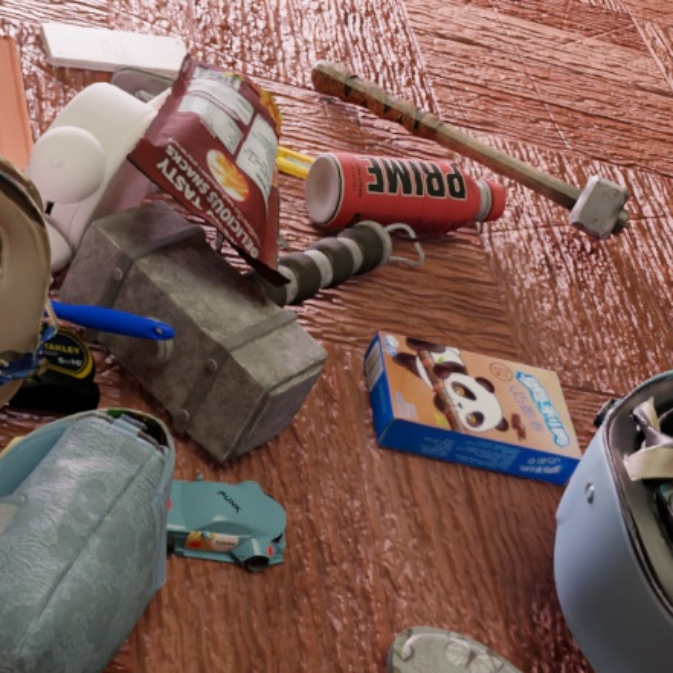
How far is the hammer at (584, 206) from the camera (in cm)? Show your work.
Edge pixels: (315, 65), (625, 220)
Real size parallel to the image plane: about 31.6 cm
Size in pixels = sqrt((625 - 315)^2 + (220 - 65)^2) = 347 px
Focal length: about 1400 px
Distance from the camera = focal length * real size / size in pixels = 1400 * 31.6 / 347 = 127.5 cm
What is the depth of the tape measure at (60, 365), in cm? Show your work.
Edge pixels: (9, 400), (99, 400)
Real size parallel to the image plane: about 5.9 cm
Size in pixels = 99 - 9 = 90 px
Distance from the camera = focal length * real size / size in pixels = 1400 * 5.9 / 90 = 91.8 cm
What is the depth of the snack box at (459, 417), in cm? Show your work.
Edge pixels: (365, 387), (575, 432)
Real size parallel to the image plane: about 15.7 cm
Size in pixels = sqrt((575 - 365)^2 + (432 - 387)^2) = 215 px
Distance from the camera = focal length * real size / size in pixels = 1400 * 15.7 / 215 = 102.2 cm
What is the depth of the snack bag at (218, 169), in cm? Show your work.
Edge pixels: (133, 148), (287, 282)
Real size parallel to the image plane: about 14.4 cm
Size in pixels = sqrt((287 - 133)^2 + (282 - 148)^2) = 204 px
Distance from the camera = focal length * real size / size in pixels = 1400 * 14.4 / 204 = 98.8 cm
